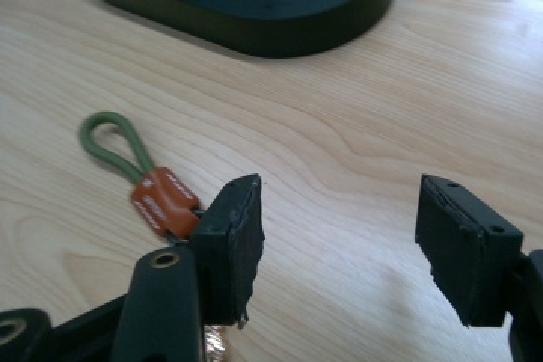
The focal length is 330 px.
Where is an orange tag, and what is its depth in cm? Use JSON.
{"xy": [165, 201], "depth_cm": 16.2}
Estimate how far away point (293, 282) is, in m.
0.147
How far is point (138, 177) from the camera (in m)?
0.178
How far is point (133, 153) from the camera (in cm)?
18.5
